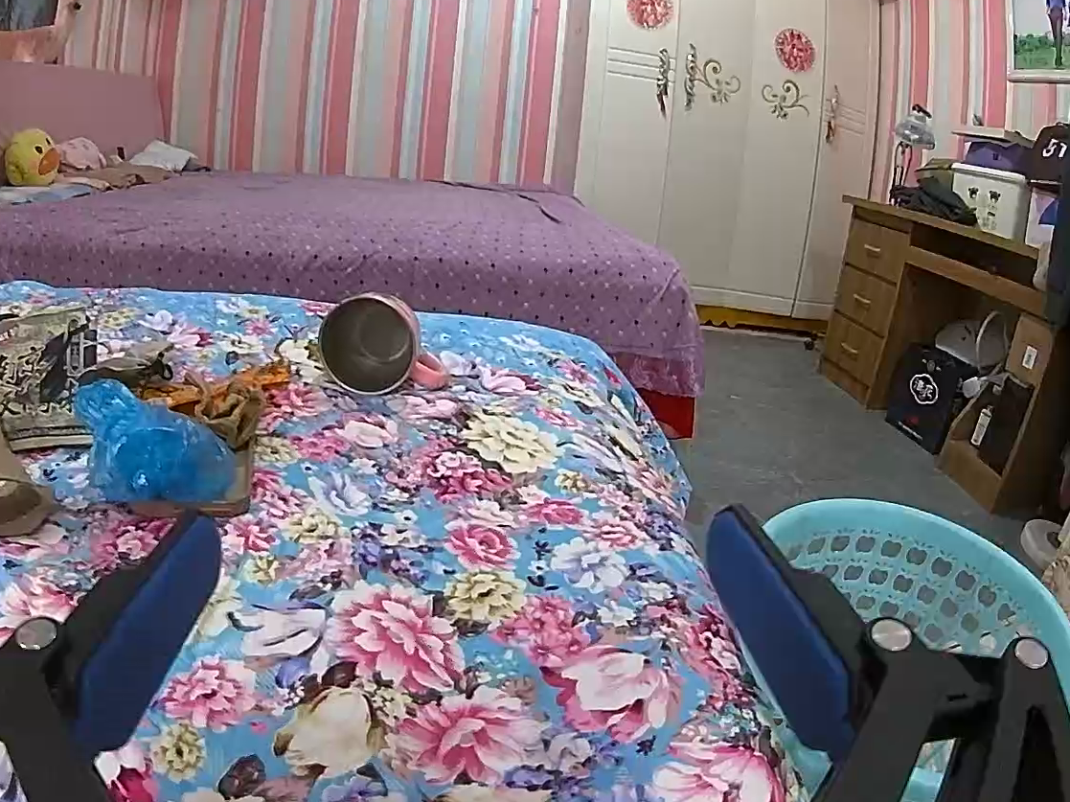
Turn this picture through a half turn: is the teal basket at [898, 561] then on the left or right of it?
left
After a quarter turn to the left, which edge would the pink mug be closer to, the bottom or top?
bottom
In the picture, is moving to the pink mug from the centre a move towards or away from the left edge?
towards
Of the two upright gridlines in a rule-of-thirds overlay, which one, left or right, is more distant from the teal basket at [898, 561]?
left
